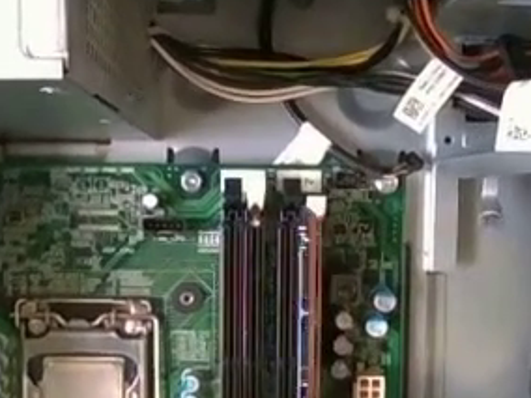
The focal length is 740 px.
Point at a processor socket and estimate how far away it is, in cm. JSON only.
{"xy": [88, 350], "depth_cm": 27.2}
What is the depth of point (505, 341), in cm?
29.6
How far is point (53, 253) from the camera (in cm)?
27.4
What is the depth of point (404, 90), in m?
0.267
